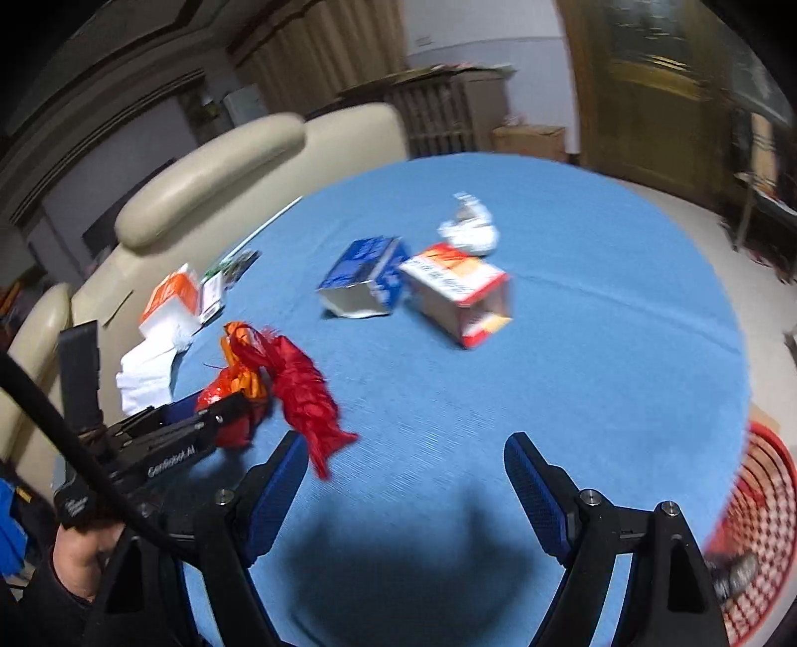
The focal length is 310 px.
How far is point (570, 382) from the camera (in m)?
0.19
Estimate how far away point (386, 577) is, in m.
0.14
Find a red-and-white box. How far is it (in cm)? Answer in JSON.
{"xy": [461, 290], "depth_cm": 21.5}
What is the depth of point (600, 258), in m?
0.27
